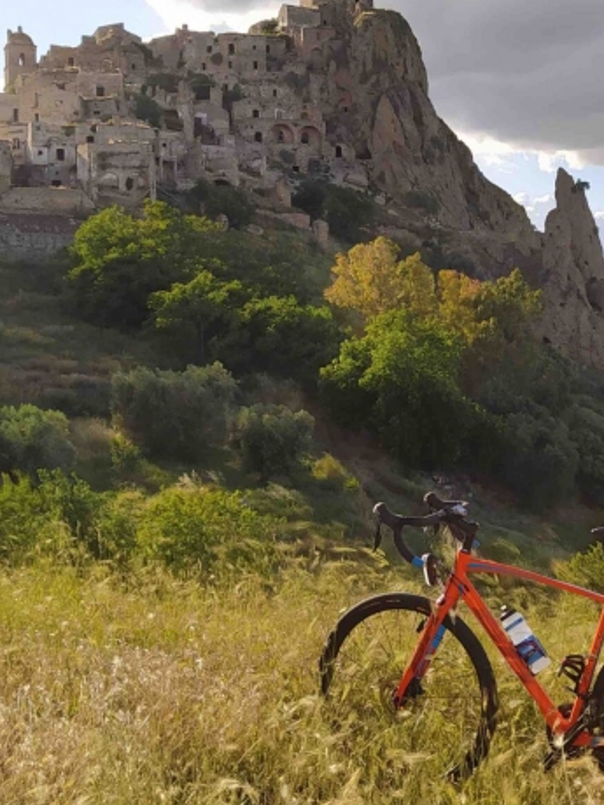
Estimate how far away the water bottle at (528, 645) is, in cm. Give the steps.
Endpoints: (503, 608), (544, 670)
Real span ≈ 30.8 cm
Span in the image = sqrt((544 - 503)^2 + (670 - 608)^2) = 74 px
Focal length ≈ 1010 px
Distance from the camera = focal length * real span / span in the image = 1010 * 30.8 / 74 = 420.4 cm
